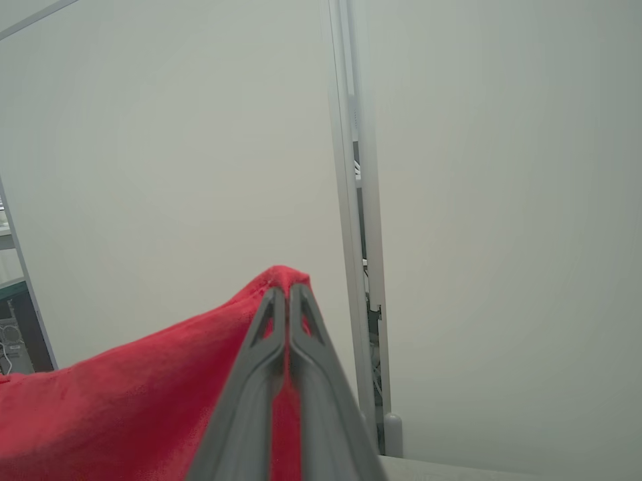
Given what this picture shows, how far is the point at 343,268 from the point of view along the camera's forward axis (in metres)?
0.690

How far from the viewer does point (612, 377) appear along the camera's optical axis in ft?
1.956

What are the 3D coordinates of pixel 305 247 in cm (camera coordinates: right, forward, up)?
(-3.4, 70.1, -1.6)

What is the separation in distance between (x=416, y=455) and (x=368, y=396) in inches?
6.94

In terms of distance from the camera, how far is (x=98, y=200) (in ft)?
2.650

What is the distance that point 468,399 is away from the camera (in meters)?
0.673

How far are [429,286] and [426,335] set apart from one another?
0.103m

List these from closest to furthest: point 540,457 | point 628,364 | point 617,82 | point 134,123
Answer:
point 617,82 < point 628,364 < point 540,457 < point 134,123

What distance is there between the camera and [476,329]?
2.120 feet

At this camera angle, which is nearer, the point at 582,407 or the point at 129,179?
the point at 582,407

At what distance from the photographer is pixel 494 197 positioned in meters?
0.605

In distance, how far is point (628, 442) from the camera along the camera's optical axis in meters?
0.604

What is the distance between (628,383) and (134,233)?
1068 millimetres

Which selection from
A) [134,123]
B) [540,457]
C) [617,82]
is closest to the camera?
[617,82]

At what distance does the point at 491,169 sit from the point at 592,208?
0.166m

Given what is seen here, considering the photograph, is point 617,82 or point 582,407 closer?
point 617,82

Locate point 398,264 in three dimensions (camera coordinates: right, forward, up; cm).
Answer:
(15.1, 66.8, -4.8)

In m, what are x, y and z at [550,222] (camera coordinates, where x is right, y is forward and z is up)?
(0.378, 0.589, 0.028)

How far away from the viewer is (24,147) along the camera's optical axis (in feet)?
2.696

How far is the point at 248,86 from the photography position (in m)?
0.668

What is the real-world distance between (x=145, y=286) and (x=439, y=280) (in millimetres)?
706

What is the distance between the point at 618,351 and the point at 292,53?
0.781 m

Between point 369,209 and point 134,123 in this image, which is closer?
point 369,209
